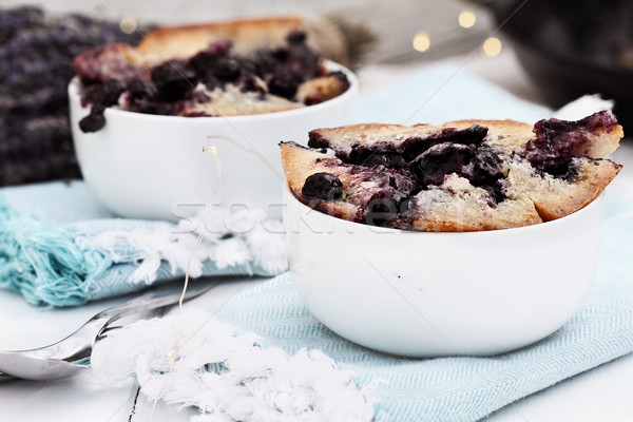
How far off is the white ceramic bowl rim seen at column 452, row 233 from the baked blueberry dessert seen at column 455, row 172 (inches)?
1.2 in

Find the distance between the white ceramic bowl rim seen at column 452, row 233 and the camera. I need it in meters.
0.356 m

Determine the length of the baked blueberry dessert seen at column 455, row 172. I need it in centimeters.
11.5 cm

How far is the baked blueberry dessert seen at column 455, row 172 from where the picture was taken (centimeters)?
37.7 cm

